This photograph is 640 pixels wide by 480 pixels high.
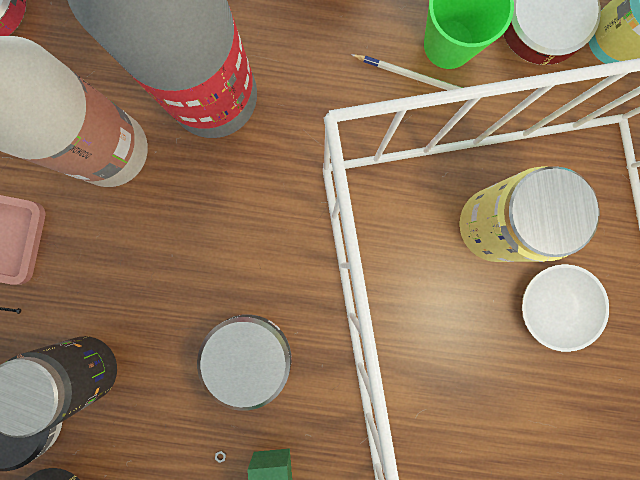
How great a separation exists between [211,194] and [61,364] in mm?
205

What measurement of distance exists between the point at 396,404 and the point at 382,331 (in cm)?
7.1

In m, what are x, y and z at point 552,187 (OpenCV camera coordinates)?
(0.169, -0.038, 0.421)

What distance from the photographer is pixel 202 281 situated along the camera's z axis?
56.3 centimetres

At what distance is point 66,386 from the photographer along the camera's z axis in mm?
449

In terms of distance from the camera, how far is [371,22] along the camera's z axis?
574 millimetres

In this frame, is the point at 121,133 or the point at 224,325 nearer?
the point at 121,133

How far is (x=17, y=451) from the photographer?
52.1cm

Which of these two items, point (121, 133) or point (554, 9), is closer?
point (121, 133)

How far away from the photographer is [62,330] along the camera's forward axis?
1.839ft

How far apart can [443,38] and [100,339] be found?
1.379 ft

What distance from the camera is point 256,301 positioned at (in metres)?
0.562

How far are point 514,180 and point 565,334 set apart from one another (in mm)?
196

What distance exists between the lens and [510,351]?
22.05 inches

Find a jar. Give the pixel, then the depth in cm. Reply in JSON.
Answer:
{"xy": [531, 216], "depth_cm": 42.0}

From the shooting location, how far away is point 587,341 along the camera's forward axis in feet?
1.755

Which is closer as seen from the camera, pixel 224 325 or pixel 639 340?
pixel 224 325

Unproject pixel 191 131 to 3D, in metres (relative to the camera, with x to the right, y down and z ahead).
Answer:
(-0.124, -0.104, 0.557)
